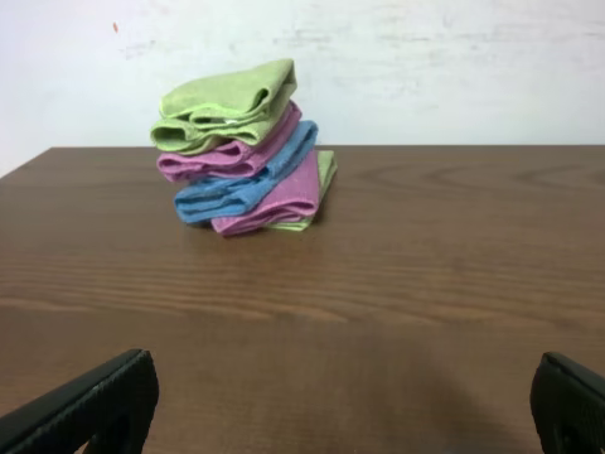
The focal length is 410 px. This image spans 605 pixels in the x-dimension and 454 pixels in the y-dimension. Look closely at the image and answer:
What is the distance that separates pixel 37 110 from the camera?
72.4 cm

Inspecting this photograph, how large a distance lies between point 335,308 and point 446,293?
0.095 m

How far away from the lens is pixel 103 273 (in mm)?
414

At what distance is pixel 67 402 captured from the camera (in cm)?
7.1

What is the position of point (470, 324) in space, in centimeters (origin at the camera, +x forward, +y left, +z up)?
(30.7, -13.1, -7.6)

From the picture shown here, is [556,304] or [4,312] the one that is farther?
[4,312]

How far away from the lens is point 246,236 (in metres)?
0.442

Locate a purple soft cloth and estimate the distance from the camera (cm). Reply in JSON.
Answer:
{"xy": [231, 157], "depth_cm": 40.4}

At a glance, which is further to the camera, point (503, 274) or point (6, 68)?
point (6, 68)

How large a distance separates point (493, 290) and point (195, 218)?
296 mm

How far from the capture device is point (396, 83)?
589 millimetres

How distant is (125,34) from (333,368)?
0.592m

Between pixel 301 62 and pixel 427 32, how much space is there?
0.183m

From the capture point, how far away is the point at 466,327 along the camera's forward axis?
1.001ft

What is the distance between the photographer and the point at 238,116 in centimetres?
38.6

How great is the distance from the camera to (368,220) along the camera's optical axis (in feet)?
1.458

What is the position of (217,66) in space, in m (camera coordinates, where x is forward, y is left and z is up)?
(0.630, 0.127, 0.243)

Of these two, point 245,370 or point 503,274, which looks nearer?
point 245,370

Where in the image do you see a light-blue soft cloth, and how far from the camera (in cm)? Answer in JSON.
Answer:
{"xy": [218, 194], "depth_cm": 41.4}
